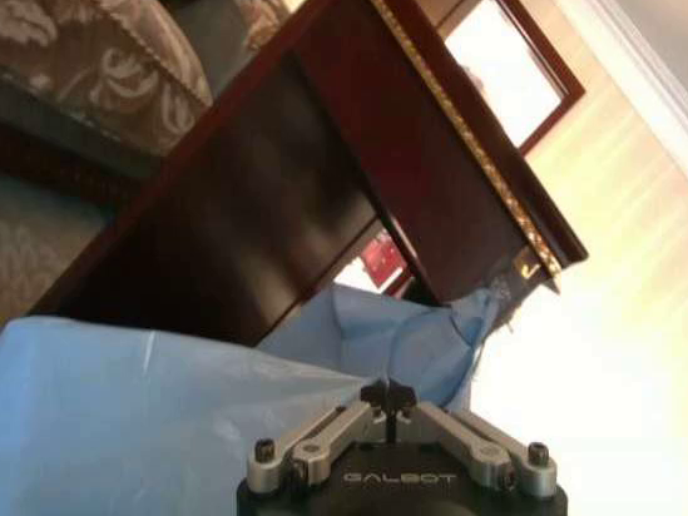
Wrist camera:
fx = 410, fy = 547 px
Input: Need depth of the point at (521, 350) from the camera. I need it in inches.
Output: 95.0 in.
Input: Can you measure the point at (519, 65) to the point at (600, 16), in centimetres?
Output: 52.7 cm.
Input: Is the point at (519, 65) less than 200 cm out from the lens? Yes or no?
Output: No.
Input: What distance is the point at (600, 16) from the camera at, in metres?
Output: 2.527 m.
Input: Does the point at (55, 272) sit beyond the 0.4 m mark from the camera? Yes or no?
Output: Yes.
